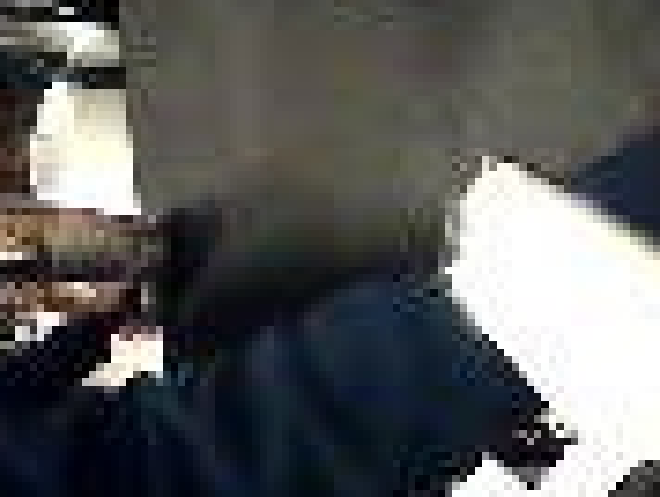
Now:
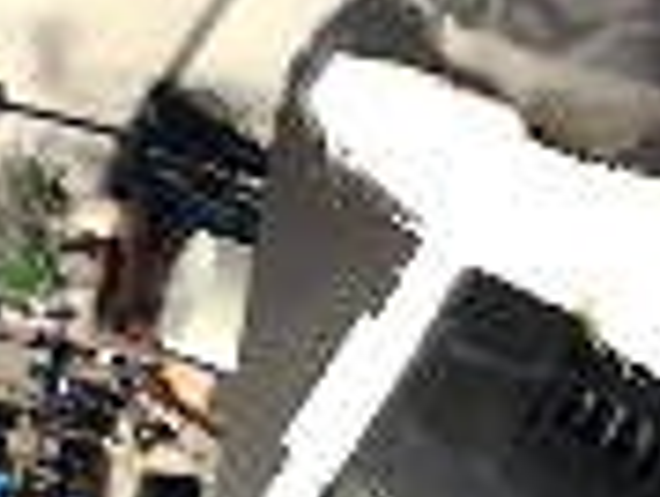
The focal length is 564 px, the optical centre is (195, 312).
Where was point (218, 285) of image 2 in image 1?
[84, 121]
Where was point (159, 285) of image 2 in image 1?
[22, 151]
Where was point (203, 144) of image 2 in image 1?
out of view
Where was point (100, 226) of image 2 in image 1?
out of view
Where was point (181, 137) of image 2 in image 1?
out of view
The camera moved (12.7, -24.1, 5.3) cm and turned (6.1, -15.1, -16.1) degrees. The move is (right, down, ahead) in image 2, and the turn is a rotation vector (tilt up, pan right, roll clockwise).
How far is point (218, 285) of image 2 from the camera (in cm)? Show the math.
Match in image 1: (84, 121)
Lens distortion: too large to triangulate
Estimated depth ≈ 119.1 cm
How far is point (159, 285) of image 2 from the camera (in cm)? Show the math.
Match in image 1: (22, 151)
Lens distortion: too large to triangulate
Estimated depth ≈ 144.5 cm
